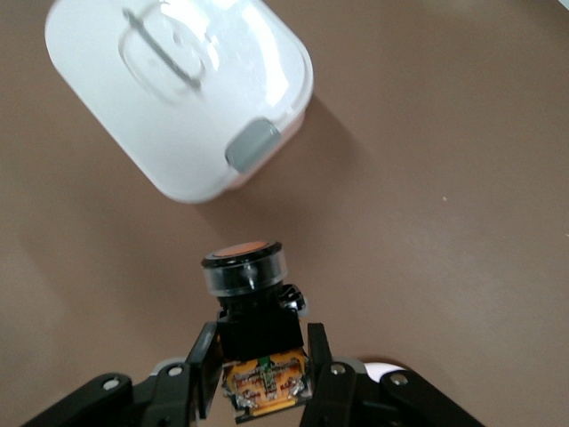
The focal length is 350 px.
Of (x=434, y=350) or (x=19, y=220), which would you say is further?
(x=19, y=220)

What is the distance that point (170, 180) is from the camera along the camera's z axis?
0.406m

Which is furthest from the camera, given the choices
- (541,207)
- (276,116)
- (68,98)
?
(68,98)

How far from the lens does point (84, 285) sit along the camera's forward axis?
600 millimetres

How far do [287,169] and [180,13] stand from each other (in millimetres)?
249

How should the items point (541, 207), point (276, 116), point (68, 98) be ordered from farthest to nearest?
point (68, 98), point (541, 207), point (276, 116)

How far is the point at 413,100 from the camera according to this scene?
0.503 meters

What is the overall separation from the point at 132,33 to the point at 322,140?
288 mm

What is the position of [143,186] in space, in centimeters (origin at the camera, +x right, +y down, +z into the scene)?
(-24.2, -4.8, 58.1)

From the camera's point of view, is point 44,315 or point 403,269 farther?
point 44,315

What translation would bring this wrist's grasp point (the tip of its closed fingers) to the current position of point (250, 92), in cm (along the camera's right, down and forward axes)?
(-3.0, -19.8, 22.2)

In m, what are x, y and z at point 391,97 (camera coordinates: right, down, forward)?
(0.156, -0.174, 0.509)

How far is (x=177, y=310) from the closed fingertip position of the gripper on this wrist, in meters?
0.449

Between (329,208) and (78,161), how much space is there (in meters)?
0.450

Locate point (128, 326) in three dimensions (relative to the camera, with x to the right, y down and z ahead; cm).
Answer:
(-27.0, 19.1, 58.3)

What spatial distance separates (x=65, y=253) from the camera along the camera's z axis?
1.998ft

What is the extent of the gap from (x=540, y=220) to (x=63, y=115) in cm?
78.8

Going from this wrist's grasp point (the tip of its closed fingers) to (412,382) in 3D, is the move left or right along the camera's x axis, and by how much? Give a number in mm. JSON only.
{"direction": "right", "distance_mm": 50}

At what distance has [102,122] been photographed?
42.1 centimetres

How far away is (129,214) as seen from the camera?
586 mm

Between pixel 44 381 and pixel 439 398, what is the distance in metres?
0.744

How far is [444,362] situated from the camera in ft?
1.610

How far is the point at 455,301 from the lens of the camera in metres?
0.489

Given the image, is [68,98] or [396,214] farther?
[68,98]

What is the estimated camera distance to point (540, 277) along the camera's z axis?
1.537 ft

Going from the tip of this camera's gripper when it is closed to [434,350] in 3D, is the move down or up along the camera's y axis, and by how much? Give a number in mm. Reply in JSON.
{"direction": "down", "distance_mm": 135}

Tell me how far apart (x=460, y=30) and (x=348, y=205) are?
0.981ft
